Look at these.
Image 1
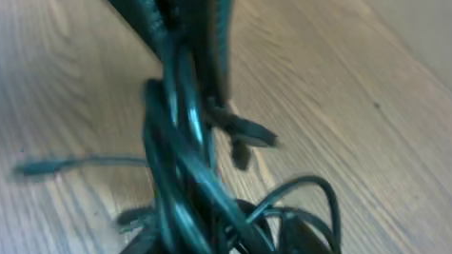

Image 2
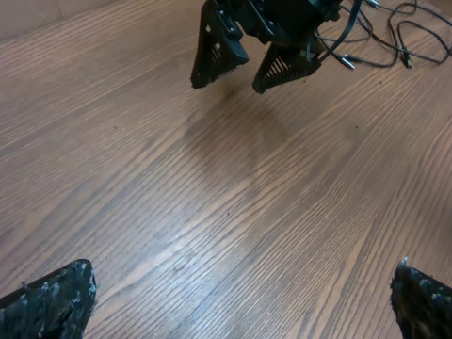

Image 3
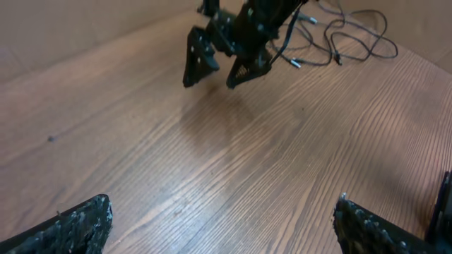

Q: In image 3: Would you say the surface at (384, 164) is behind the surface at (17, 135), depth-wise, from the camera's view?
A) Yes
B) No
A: A)
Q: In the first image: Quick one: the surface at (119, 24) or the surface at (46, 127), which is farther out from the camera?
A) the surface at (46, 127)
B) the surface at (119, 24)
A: B)
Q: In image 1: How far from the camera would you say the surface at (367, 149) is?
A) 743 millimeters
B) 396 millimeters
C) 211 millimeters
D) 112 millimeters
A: B)
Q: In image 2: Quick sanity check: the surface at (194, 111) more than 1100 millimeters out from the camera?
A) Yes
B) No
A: B)
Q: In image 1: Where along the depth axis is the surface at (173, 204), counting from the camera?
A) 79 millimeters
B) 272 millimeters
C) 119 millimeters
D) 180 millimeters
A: A)
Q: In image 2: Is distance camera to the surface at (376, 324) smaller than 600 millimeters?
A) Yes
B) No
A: A)
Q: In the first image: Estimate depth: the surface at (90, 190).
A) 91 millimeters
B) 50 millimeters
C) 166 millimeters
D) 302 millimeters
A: D)
